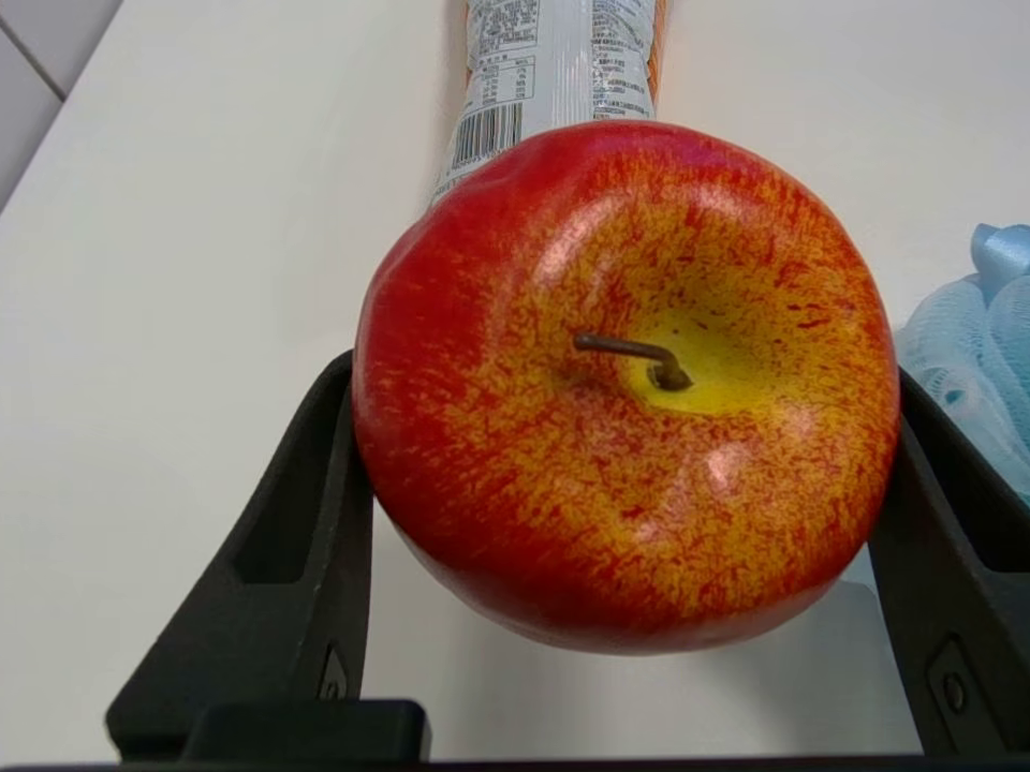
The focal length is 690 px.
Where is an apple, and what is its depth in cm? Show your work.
Location: (622, 386)
Endpoints: (625, 120), (625, 646)
Size in the image = 646 - 120 = 526 px
Physical size: about 6.7 cm
Depth = focal length * physical size / size in the image = 690 * 6.7 / 526 = 8.8 cm
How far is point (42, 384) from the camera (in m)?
0.249
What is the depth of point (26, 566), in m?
0.223
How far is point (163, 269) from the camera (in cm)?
26.9
